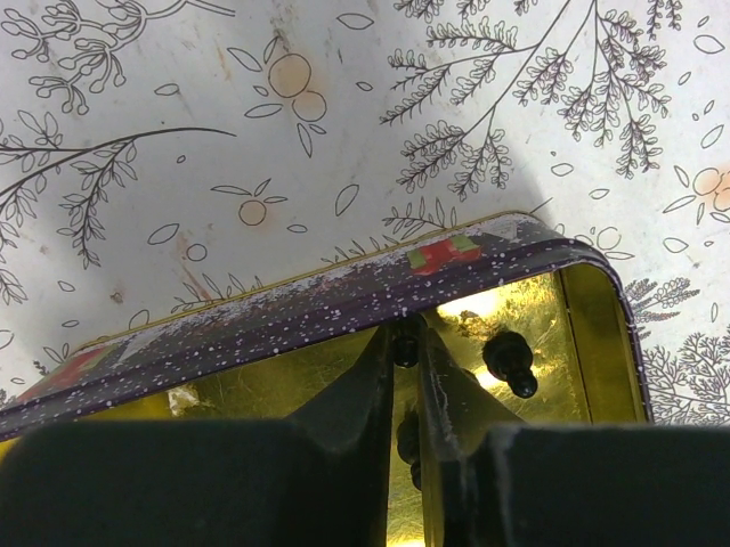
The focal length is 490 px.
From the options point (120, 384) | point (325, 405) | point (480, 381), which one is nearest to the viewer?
point (325, 405)

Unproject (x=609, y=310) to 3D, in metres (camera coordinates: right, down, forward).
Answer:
(0.061, 0.009, 0.118)

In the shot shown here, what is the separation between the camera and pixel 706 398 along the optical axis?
6.90 inches

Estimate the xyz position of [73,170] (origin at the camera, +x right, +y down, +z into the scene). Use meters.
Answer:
(-0.086, -0.031, 0.154)

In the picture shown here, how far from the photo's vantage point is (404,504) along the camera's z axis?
0.185 metres

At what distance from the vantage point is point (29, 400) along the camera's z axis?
12.9 cm

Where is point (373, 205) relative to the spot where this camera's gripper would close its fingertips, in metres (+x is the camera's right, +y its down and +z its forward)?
(-0.010, -0.041, 0.007)

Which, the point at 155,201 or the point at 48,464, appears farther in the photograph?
the point at 155,201

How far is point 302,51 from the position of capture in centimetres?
14.4

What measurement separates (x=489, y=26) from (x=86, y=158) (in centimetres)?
12.5

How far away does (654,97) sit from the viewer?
0.144m

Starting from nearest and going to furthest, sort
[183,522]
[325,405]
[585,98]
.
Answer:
[183,522]
[325,405]
[585,98]

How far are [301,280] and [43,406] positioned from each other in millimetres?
73

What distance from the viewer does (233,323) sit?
13.6cm

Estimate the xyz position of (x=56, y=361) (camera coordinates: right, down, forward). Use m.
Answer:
(-0.102, 0.030, 0.173)

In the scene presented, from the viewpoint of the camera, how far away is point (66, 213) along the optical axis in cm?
15.8

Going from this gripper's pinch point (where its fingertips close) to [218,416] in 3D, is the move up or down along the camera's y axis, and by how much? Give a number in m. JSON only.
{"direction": "down", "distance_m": 0.029}

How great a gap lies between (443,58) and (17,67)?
0.120 metres

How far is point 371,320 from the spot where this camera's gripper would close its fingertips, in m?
0.042

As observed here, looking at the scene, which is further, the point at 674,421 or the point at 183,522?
the point at 674,421

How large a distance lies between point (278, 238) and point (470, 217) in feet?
0.201

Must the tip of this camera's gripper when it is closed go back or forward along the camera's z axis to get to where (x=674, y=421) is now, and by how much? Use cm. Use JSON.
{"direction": "forward", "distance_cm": 3.0}

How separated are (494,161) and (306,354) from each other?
0.087 meters

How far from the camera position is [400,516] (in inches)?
7.33

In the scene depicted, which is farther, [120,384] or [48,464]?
[120,384]

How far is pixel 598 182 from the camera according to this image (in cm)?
15.3
